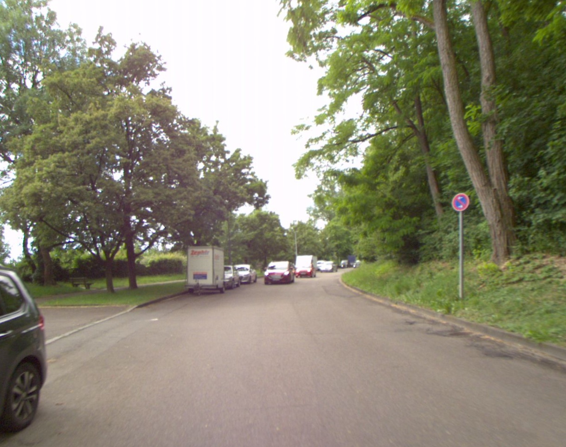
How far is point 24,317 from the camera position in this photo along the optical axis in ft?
13.2

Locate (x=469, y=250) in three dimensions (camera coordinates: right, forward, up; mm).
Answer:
(6412, 15871, -1038)

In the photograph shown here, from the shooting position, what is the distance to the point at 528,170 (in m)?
13.5

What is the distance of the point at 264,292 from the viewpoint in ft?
67.2

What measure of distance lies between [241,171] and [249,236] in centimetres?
1302

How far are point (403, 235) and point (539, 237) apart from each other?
8.56 m

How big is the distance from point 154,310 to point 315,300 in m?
6.19

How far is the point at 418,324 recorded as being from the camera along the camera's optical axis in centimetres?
1035

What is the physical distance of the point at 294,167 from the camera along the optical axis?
66.3 feet

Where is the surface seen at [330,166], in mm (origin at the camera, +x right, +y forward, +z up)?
(1933, 19796, 2480)

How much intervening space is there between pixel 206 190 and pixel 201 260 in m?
3.67

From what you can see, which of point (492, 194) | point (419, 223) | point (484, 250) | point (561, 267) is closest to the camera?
point (561, 267)

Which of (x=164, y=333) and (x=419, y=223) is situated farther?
(x=419, y=223)

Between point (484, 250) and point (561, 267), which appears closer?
point (561, 267)

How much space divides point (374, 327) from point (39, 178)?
1268cm

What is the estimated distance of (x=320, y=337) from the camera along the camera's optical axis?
8671mm

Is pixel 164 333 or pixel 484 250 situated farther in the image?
pixel 484 250

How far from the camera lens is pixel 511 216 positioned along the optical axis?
12.2 meters

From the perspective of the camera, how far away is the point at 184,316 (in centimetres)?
1272

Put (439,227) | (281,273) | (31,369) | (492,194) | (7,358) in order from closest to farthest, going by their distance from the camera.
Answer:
(7,358) < (31,369) < (492,194) < (439,227) < (281,273)

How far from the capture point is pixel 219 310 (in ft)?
47.0

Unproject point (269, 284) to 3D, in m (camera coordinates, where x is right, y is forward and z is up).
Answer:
(-1.07, 28.28, -4.11)

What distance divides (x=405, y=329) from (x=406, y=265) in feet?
41.1
